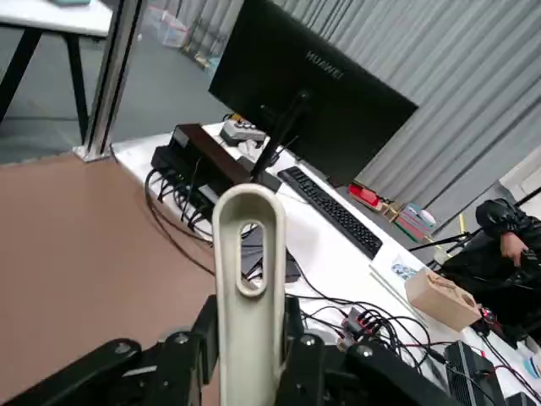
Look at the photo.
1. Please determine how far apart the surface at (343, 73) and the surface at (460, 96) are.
about 283.5 centimetres
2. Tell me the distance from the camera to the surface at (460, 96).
about 308.2 centimetres
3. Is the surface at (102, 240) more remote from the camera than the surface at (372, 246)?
nope
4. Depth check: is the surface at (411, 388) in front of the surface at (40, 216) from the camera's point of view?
yep
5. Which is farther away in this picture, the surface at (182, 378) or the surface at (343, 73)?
the surface at (343, 73)
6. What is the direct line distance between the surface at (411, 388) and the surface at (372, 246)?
about 109.6 centimetres
